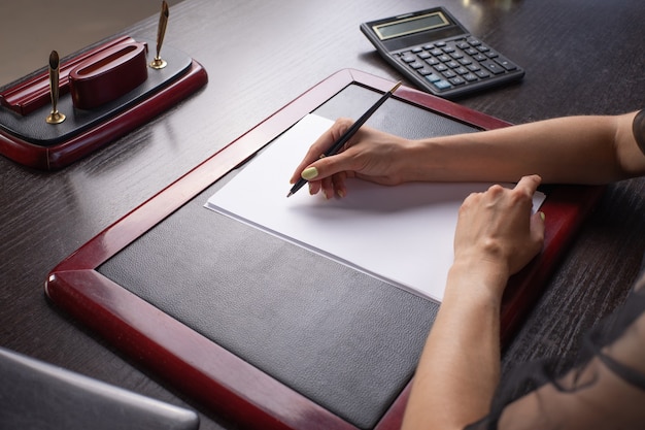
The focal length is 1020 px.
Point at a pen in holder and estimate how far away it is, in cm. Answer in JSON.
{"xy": [55, 90], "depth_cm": 100.3}
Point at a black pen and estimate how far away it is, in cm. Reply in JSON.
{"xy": [347, 135], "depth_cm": 98.0}
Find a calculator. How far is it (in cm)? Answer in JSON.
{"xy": [439, 53], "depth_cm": 116.2}
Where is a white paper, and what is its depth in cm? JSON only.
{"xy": [351, 220], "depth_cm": 92.7}
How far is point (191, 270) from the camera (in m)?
0.872
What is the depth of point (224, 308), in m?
0.838
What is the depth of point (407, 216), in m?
0.931
